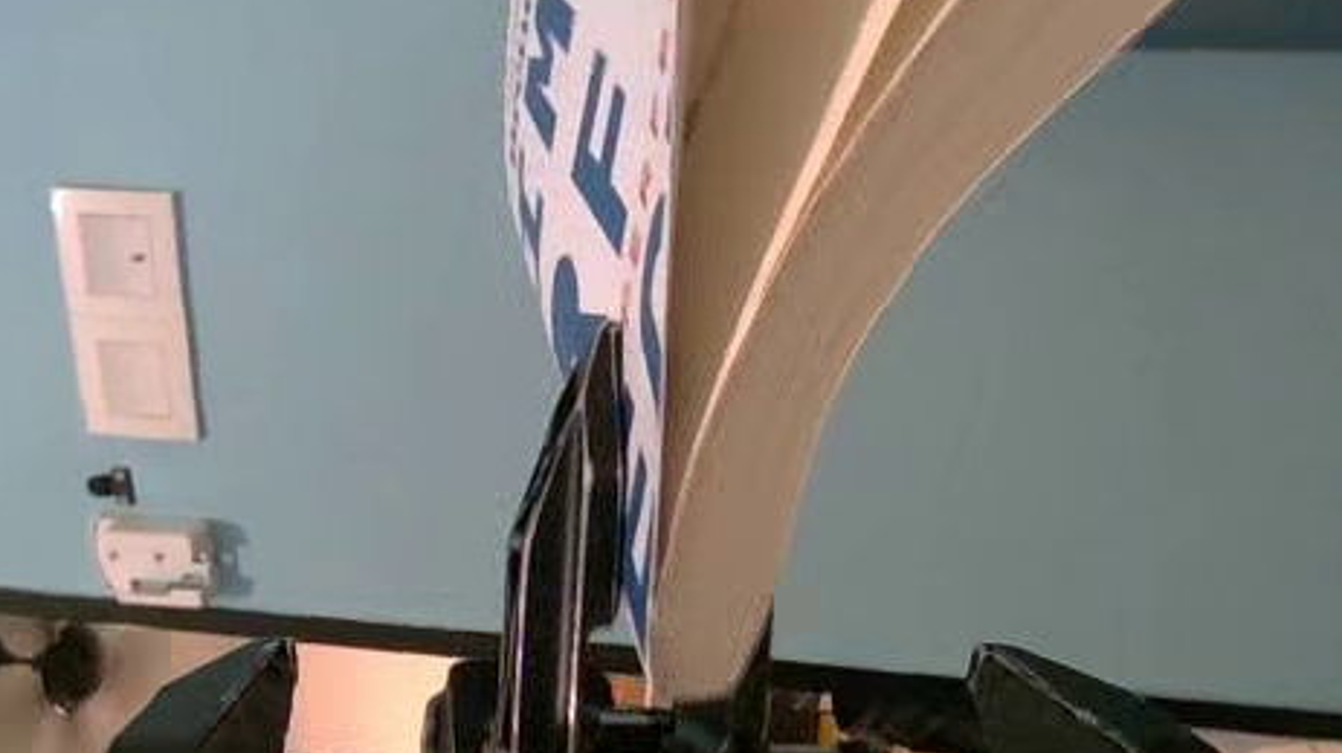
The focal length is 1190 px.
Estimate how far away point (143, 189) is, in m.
0.73
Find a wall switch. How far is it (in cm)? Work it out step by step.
Pixel: (120, 241)
Edges: (112, 192), (139, 437)
Size in pixels = √((139 - 112)² + (437 - 192)²) = 246 px
Actual size ≈ 15.7 cm
Depth = focal length · actual size / size in pixels = 1190 · 15.7 / 246 = 75.9 cm
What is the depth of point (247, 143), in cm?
70.9
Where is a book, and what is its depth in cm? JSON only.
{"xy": [899, 91], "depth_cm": 9.5}
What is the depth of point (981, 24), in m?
0.09
